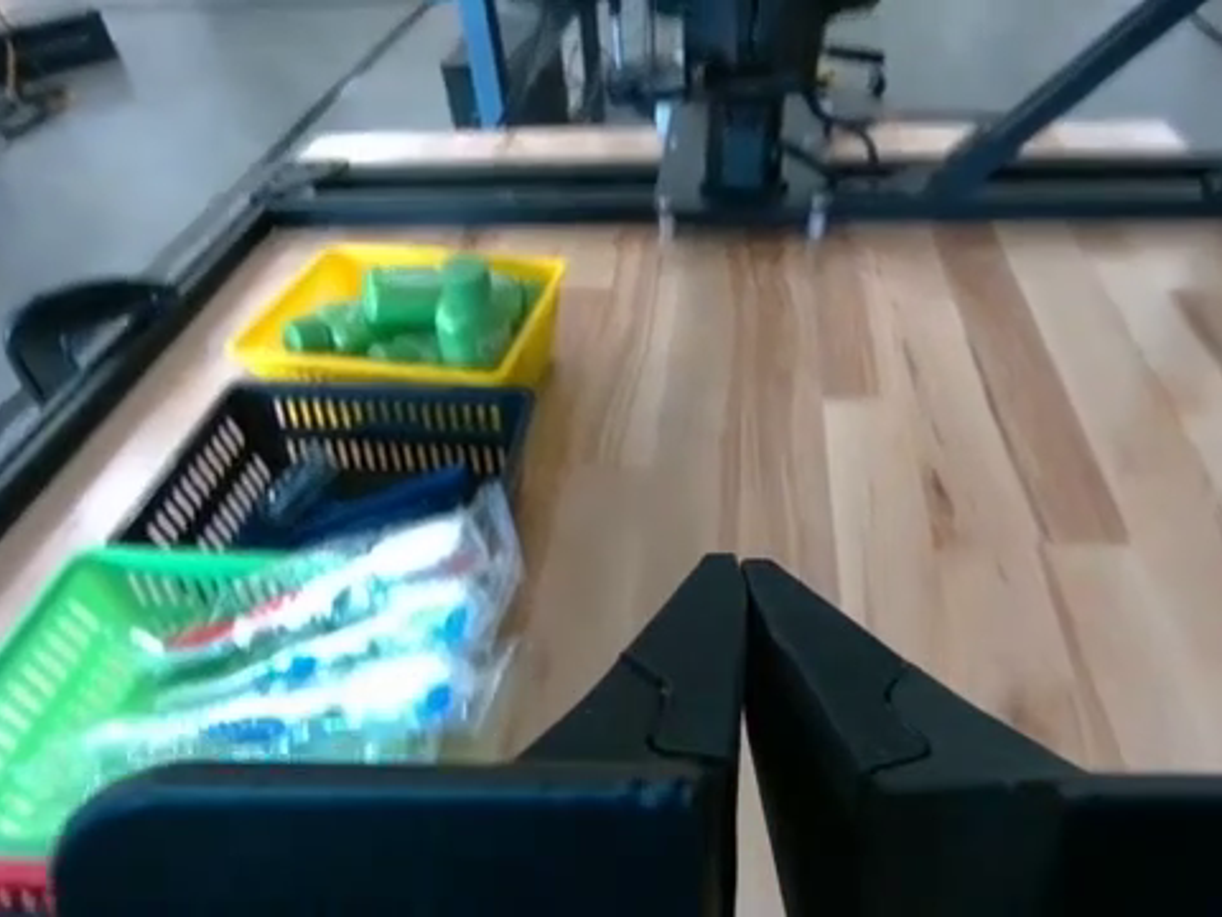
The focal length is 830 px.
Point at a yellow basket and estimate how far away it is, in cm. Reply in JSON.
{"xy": [327, 284], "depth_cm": 48.6}
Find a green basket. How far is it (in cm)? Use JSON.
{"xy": [59, 678], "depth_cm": 30.2}
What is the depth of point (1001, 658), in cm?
33.2
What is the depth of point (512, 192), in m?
0.643
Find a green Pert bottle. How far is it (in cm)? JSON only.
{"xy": [472, 329], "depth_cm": 39.5}
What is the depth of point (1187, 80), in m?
2.638
